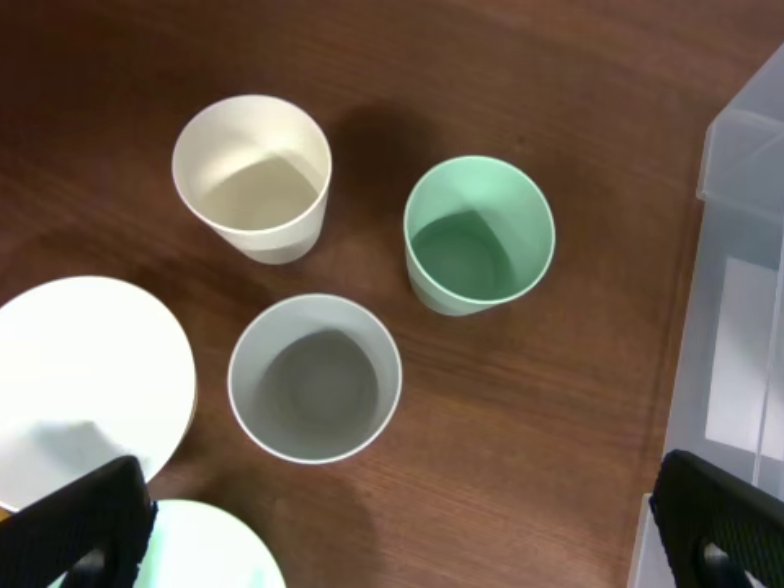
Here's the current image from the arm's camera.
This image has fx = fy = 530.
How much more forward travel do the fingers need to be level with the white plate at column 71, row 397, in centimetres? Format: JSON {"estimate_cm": 17.9}
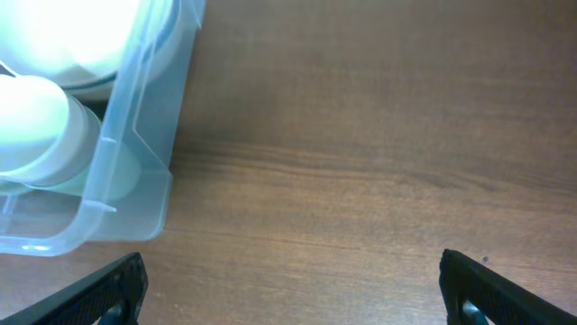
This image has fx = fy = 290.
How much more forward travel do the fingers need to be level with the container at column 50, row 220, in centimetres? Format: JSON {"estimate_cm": 18.4}
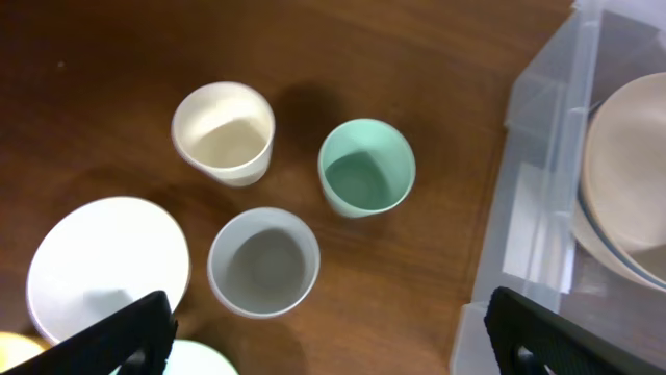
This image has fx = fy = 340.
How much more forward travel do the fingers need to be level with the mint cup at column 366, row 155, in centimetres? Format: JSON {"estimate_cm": 24.4}
